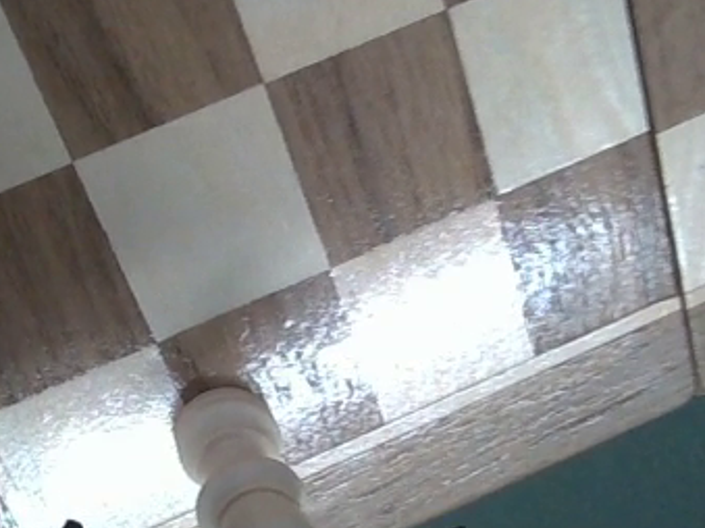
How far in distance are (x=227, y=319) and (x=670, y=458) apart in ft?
0.403

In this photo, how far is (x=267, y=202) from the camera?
0.124 m

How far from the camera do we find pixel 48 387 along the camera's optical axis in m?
0.121

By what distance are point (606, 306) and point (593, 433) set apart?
25 millimetres

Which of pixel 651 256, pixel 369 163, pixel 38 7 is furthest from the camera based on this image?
pixel 651 256

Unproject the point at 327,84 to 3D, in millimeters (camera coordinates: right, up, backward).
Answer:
(-4, 26, -122)

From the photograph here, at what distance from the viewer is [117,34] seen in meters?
0.111

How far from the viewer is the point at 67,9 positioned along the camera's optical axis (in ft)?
0.353

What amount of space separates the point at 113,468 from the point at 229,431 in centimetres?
2.3

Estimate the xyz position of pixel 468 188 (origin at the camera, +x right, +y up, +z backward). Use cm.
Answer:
(1.8, 1.2, -13.4)

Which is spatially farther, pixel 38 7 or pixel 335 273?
pixel 335 273

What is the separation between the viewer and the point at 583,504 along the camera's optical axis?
0.634 ft

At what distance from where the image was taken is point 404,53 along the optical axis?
0.407 feet

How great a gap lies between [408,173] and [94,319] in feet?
0.175

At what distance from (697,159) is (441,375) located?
57 mm

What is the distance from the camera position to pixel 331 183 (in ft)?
0.414

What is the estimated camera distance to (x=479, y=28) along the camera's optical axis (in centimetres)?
12.7

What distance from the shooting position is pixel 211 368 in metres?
0.129

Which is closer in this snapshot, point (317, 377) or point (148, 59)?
point (148, 59)

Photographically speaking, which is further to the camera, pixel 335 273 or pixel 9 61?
pixel 335 273

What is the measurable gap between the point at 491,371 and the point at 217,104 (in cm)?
6.6

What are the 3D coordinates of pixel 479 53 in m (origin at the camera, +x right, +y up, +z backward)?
(0.019, 0.032, -0.128)

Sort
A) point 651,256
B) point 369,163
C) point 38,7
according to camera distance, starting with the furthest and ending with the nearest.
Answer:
point 651,256 → point 369,163 → point 38,7
